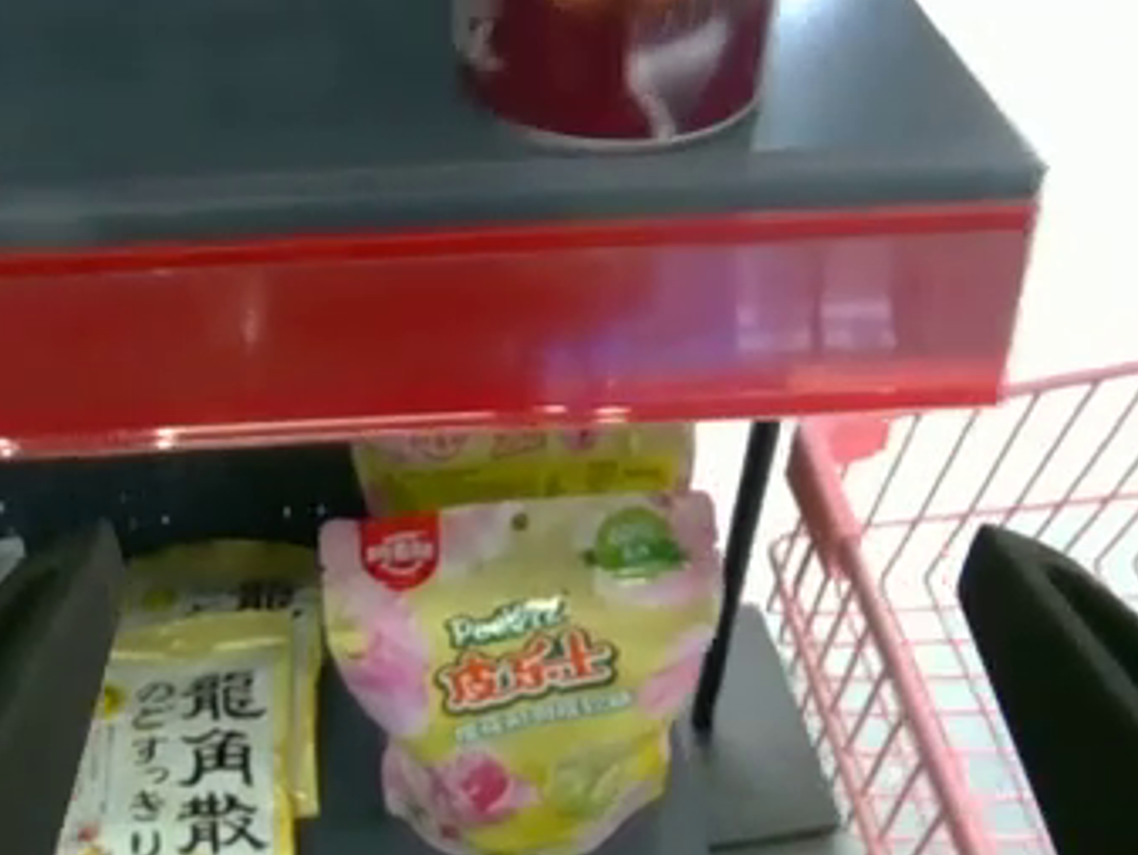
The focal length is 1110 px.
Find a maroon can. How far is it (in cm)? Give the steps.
Location: (609, 59)
Opposite edges: (467, 69), (761, 69)
Span in pixels = 761 − 467 = 294 px
True span ≈ 5.7 cm
Distance from the camera = focal length × true span / span in pixels = 1110 × 5.7 / 294 = 21.5 cm
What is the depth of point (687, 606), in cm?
47.3
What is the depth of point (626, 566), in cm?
47.2
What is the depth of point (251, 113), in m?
0.227
